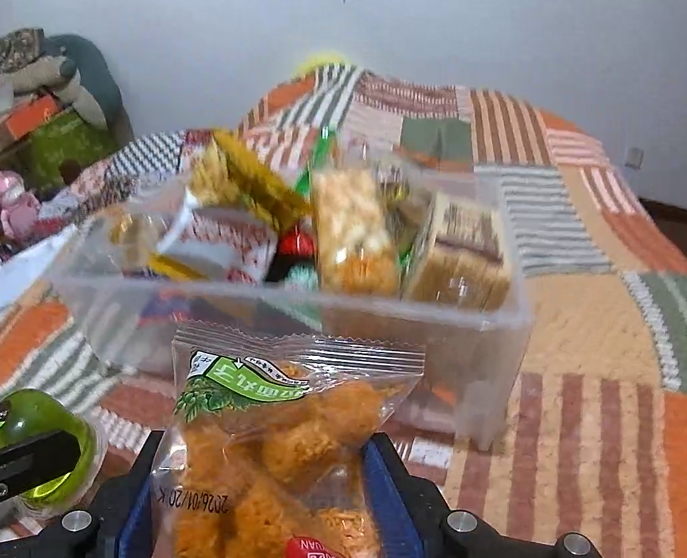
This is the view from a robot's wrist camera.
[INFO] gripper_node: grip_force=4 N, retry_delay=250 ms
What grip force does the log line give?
4 N
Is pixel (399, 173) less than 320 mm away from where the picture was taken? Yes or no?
yes
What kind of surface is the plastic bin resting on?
It is resting on a patchwork bedspread.
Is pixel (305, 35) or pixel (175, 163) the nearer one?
Pixel (175, 163) is nearer.
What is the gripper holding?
A clear packet of orange-brown snacks
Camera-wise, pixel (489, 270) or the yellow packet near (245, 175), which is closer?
Pixel (489, 270).
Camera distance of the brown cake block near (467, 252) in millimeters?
The depth is 164 mm.
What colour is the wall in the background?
The wall is a pale grey or white.
